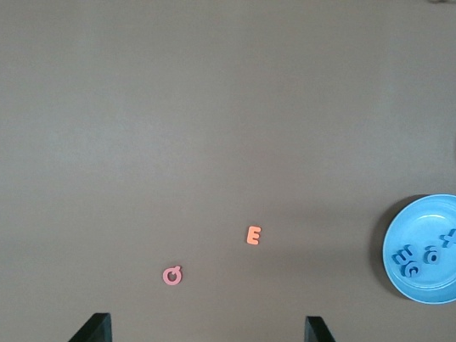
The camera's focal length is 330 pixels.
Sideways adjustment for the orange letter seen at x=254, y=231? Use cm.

Right 5.4cm.

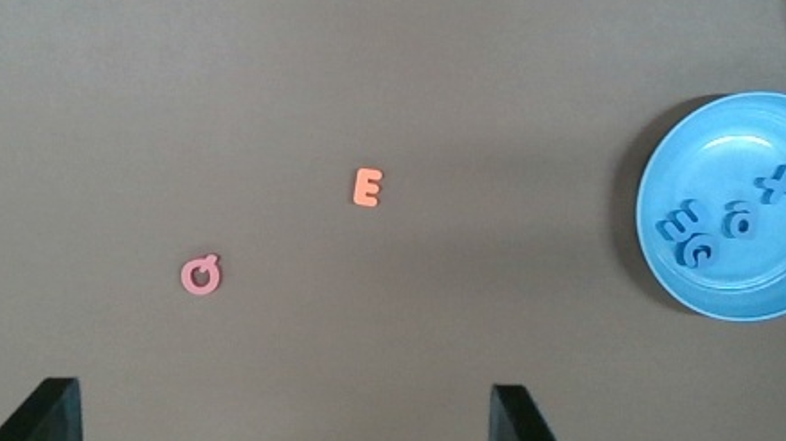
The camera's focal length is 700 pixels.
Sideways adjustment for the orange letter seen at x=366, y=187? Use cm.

Right 4.1cm.

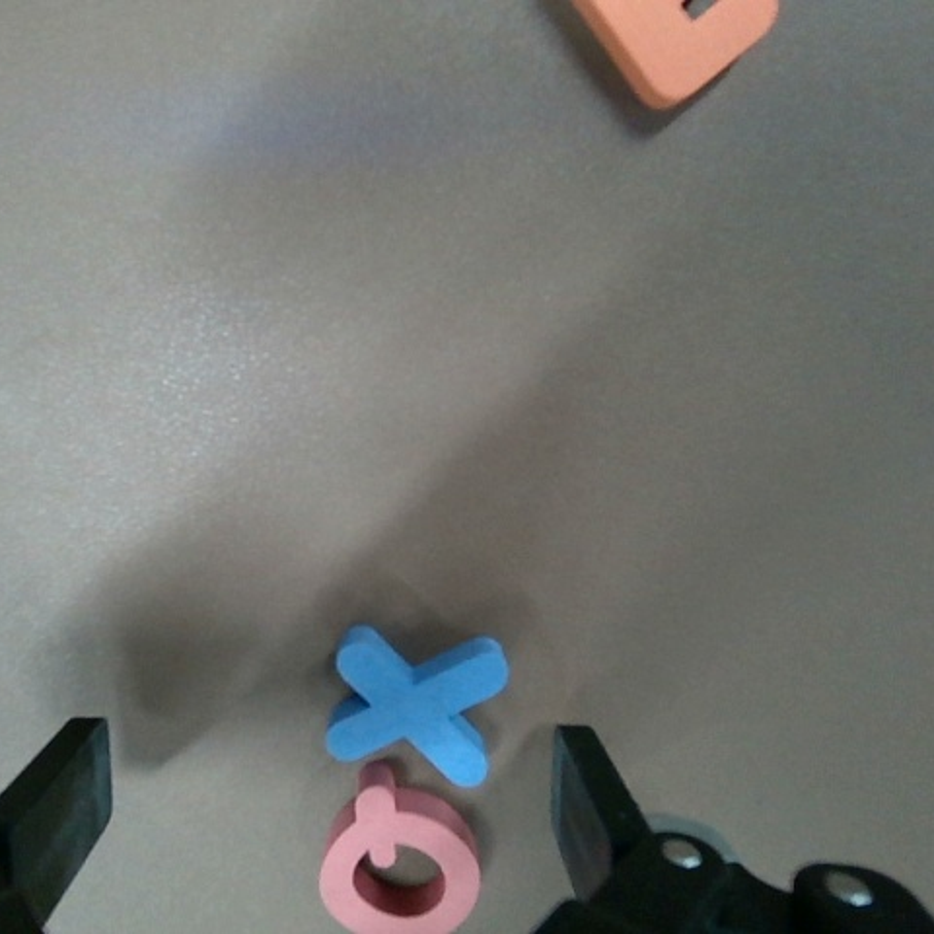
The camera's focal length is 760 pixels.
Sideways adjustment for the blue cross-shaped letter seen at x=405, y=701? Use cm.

Right 1.5cm.

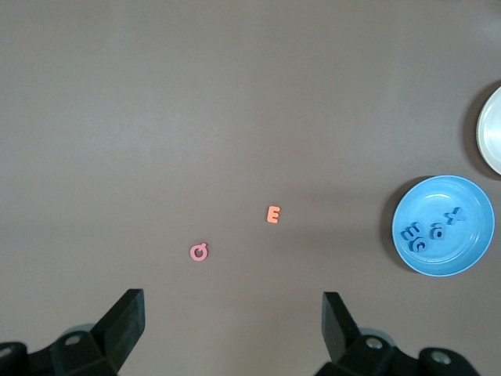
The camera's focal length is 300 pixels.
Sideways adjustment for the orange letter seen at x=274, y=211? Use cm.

Right 5.1cm.

